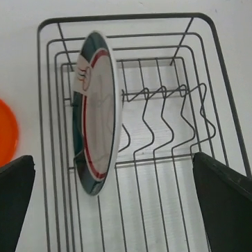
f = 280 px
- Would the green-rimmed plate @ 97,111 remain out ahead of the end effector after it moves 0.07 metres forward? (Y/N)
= Y.
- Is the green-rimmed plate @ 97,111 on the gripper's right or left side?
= left
